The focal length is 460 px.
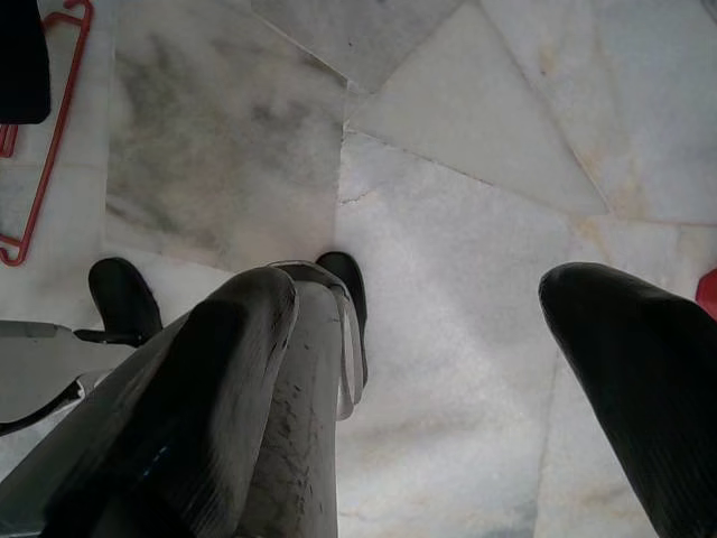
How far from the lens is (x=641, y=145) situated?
2.005ft

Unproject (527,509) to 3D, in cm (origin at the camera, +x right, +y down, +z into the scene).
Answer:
(24.8, 36.2, 66.6)

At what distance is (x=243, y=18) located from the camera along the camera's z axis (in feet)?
1.923

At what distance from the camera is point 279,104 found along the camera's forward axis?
61.1 cm

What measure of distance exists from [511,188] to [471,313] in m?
0.179

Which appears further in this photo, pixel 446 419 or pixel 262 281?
pixel 446 419

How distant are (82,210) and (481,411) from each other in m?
0.616

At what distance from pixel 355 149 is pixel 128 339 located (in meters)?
0.366

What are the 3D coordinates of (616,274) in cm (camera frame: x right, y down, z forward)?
(5.0, 0.2, 8.8)

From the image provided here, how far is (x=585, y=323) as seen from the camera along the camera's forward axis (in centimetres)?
8.6

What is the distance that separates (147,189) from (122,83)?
138 millimetres

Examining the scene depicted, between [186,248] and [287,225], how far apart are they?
0.143 meters

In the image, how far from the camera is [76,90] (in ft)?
1.947

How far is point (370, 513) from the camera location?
2.182 ft

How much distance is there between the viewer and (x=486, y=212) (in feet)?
2.027

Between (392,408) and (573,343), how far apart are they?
0.588 metres

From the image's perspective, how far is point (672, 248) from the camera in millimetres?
624

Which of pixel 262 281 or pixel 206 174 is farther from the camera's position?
pixel 206 174

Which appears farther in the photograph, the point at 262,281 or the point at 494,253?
the point at 494,253

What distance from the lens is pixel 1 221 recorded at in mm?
603

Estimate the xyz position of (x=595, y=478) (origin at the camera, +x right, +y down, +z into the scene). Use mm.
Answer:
(342, 309, 652)
